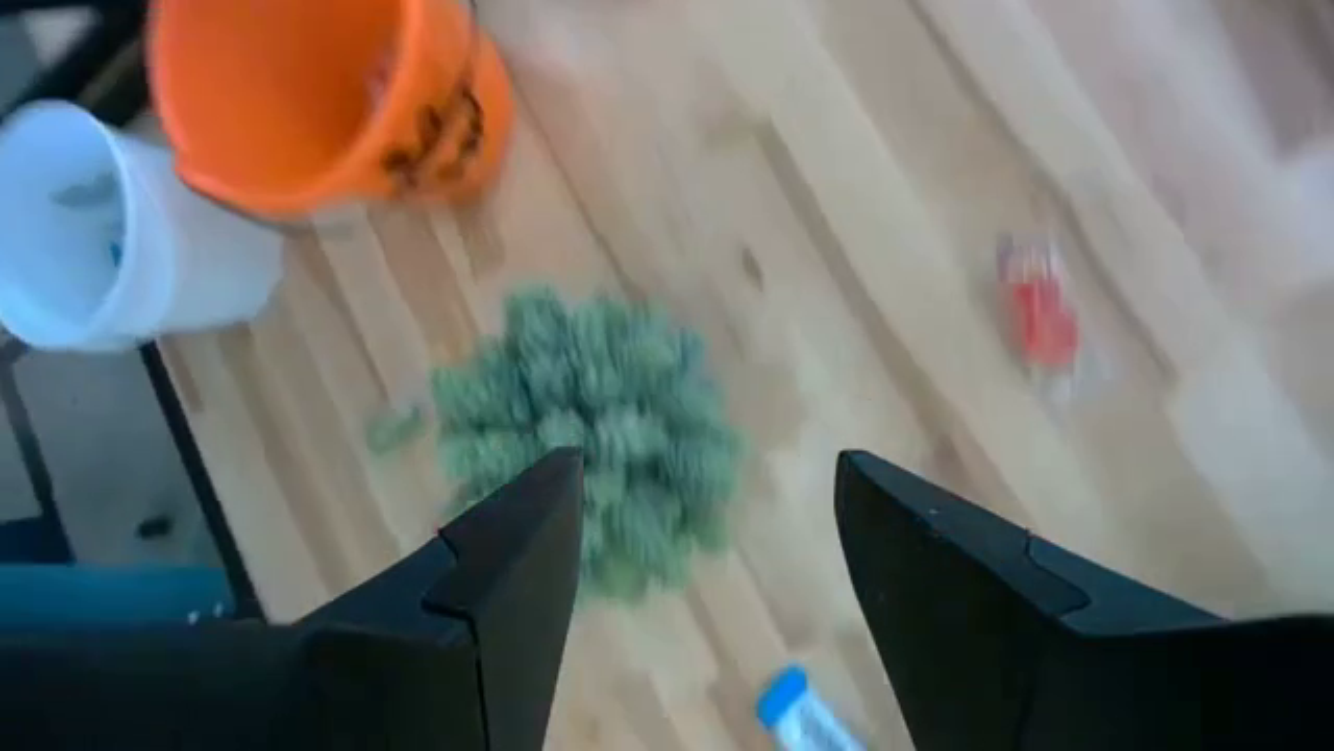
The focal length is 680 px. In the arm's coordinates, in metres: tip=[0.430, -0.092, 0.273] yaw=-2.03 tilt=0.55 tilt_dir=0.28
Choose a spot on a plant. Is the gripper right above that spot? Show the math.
Plant: at (590, 378)
Where the gripper would land: (881, 425)
Offset right in the picture ≈ -0.105 m
Offset up in the picture ≈ 0.023 m
Picture right, in the arm's axes = (cos(yaw), sin(yaw)) = (cos(-2.03), sin(-2.03)) = (-0.443, -0.896)
Picture up, in the arm's axes = (-sin(yaw), cos(yaw)) = (0.896, -0.443)
Move = offset right · picture right + offset up · picture up = -0.105 · (-0.443, -0.896) + 0.023 · (0.896, -0.443) = (0.067, 0.084) m
Goal = tip + move = (0.430, -0.092) + (0.067, 0.084) = (0.497, -0.008) m
Distance to move = √(0.067² + 0.084²) = 0.107 m
Lined up (within 0.02 m)? 0.107 ≥ 0.02, so no
